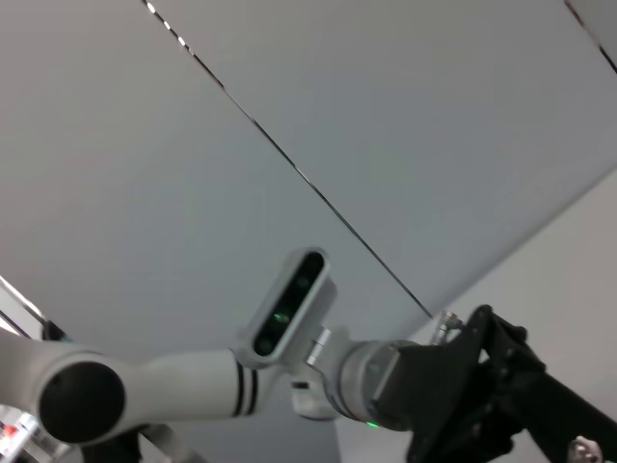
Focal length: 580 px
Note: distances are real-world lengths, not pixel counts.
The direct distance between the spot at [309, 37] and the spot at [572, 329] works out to 18.4 in.
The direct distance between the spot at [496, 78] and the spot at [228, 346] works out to 20.8 in.
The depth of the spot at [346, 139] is 31.1 in.
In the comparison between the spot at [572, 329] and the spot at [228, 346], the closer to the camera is the spot at [572, 329].
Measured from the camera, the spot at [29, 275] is 32.1 in away.
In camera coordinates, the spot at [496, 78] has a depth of 30.7 in.
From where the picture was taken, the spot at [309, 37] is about 29.7 in away.
